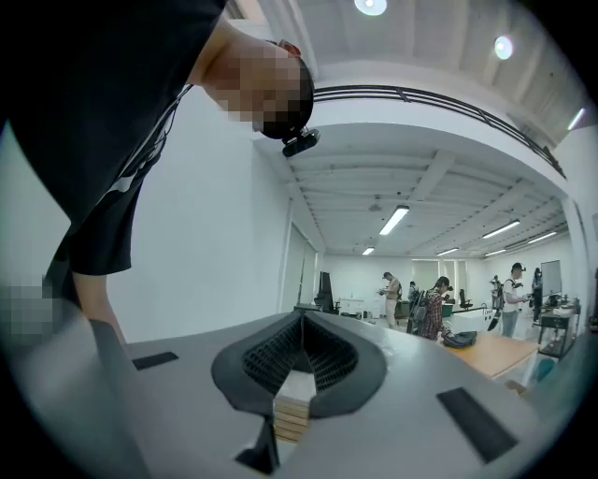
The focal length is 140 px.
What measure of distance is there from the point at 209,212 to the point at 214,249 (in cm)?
23.9

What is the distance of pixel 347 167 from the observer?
169.9 cm

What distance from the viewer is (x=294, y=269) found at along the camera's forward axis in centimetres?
314.7

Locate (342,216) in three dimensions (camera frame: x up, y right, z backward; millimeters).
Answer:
(576, 871, -3088)

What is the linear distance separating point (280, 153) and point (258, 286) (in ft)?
4.91

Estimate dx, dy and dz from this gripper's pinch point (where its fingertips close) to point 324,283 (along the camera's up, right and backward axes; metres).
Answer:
(-1.485, 0.791, -5.047)

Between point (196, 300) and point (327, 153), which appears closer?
point (196, 300)

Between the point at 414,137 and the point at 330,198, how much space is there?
5.475ft

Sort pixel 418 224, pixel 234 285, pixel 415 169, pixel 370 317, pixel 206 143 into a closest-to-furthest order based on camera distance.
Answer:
pixel 206 143 < pixel 234 285 < pixel 415 169 < pixel 418 224 < pixel 370 317

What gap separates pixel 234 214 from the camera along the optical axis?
100.8cm

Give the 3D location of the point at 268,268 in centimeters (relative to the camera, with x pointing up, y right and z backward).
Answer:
(-31.2, -40.8, -159.1)

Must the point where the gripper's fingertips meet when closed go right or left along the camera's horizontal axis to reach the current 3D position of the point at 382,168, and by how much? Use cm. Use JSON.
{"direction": "right", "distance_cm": 103.0}

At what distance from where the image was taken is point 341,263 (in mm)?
5251

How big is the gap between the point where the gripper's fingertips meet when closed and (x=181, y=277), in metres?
0.83

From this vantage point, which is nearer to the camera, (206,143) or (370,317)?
(206,143)

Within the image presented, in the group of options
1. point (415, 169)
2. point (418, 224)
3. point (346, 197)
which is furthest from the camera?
point (418, 224)

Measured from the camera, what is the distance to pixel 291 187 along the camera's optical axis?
202.0 centimetres

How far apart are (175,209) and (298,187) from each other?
1851 mm

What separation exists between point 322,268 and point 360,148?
4690 mm

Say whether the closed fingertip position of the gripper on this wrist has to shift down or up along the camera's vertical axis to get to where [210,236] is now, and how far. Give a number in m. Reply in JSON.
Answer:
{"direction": "up", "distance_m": 0.091}

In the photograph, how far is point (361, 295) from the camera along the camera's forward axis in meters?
4.82

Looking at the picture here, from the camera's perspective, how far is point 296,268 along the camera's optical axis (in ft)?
10.72

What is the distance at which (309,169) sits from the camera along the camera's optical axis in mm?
1811

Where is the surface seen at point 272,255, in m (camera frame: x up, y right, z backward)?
(-0.167, -0.381, -1.678)

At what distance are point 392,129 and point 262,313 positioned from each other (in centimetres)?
217.2

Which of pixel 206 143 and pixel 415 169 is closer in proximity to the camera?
pixel 206 143

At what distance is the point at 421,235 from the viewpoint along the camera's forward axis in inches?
135.49
